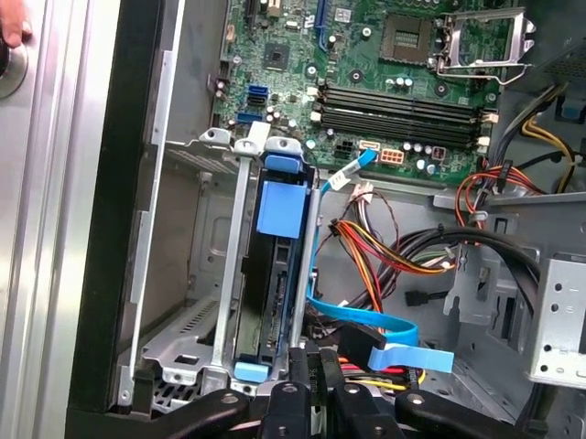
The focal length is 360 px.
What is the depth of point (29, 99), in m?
0.340
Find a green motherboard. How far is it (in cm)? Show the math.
Pixel: (339, 72)
Opposite edges: (222, 65), (497, 95)
Size in the image = sqrt((497 - 222)^2 + (95 - 65)^2) = 277 px
Physical size: about 23.9 cm
Depth = focal length * physical size / size in the image = 360 * 23.9 / 277 = 31.1 cm
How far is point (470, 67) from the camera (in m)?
0.297
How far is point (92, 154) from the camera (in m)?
0.341
